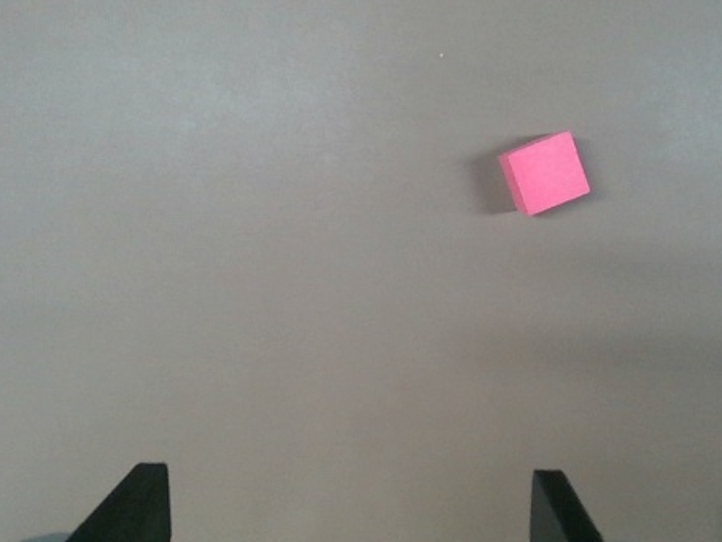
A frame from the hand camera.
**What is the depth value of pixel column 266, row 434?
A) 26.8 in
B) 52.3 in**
A)

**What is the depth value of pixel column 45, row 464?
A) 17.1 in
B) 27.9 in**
B)

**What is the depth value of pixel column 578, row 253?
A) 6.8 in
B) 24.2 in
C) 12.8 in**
B)

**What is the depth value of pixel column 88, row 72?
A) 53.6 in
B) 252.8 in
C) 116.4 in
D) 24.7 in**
D)

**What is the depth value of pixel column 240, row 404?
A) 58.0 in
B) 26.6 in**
B)

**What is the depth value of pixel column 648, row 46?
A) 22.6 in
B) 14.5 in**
A)

